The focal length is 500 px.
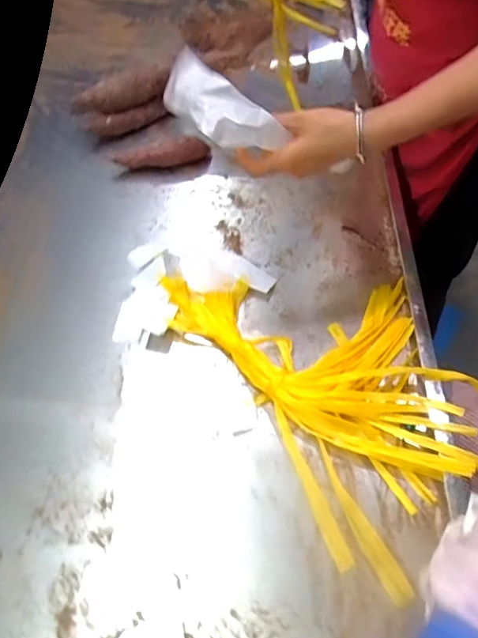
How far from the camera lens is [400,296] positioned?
683mm

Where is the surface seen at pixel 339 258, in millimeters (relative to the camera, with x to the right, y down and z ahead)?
(145, -87, 723)

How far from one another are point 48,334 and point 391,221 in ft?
1.712

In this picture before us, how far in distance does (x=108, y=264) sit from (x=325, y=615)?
532mm

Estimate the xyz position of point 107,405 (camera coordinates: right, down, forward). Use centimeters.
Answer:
(-16.9, 11.1, 64.2)

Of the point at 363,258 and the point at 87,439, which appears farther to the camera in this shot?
the point at 363,258

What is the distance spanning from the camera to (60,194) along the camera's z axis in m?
0.807

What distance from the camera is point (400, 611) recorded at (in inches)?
19.59

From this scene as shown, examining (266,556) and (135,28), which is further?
(135,28)

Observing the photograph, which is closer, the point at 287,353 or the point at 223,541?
the point at 223,541

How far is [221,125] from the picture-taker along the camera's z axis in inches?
20.80

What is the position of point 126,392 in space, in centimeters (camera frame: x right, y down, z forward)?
(-14.7, 9.5, 64.7)

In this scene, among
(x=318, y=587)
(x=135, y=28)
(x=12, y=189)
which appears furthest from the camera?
(x=135, y=28)

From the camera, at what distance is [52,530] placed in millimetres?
568

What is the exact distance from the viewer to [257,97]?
919 millimetres

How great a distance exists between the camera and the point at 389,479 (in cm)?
56.3

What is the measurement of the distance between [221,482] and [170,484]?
0.202 feet

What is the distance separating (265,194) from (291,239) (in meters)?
0.097

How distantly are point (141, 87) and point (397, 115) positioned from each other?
1.584 feet

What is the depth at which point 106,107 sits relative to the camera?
2.804 feet

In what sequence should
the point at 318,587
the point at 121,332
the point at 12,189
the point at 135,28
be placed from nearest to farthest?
the point at 318,587 → the point at 121,332 → the point at 12,189 → the point at 135,28

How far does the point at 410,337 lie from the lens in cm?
64.8

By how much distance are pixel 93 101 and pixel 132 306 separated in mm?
393
